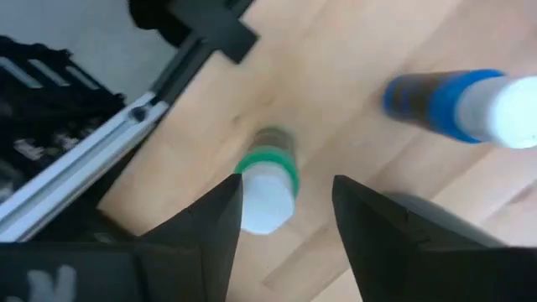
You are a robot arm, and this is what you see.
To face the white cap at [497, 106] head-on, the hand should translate 75 mm right and 37 mm up.
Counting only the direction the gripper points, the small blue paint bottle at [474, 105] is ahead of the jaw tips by 12 mm.
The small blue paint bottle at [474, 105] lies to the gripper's right.
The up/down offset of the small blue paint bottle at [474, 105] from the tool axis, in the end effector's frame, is 36 mm up.
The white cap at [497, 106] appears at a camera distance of 99 mm.
